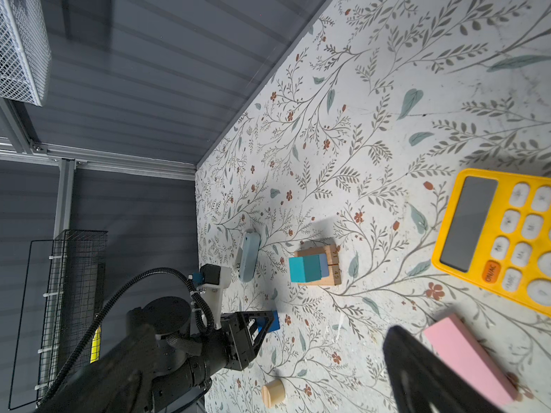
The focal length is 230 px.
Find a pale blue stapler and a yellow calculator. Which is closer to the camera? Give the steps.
Pale blue stapler: pixel (248, 259), depth ≈ 48.0 cm
Yellow calculator: pixel (545, 249), depth ≈ 16.1 cm
Compare the depths: 16.1 < 48.0
Answer: yellow calculator
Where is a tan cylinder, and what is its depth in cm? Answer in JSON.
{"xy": [273, 392], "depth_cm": 39.4}
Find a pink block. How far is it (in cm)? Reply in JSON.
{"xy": [466, 355], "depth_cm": 19.3}
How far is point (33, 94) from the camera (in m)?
0.325
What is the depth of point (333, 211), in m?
0.333
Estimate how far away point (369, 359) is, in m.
0.280
